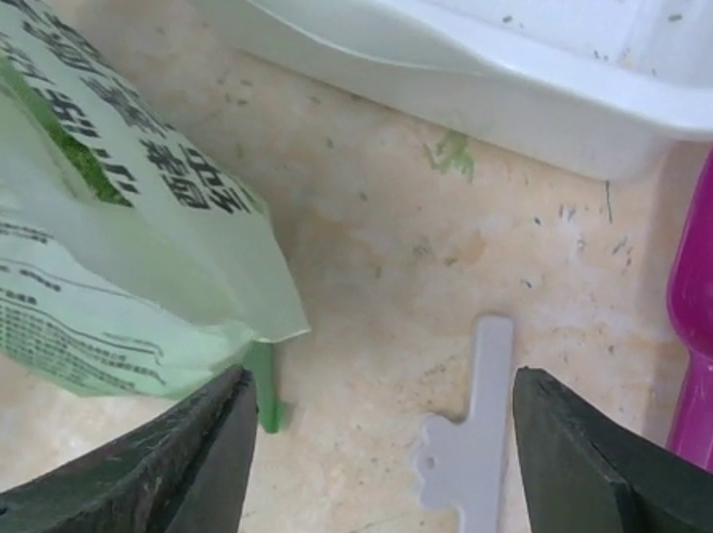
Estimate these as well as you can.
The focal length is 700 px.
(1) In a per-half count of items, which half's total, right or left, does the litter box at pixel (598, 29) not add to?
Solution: left
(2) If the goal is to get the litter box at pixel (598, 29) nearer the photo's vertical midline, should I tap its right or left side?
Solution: right
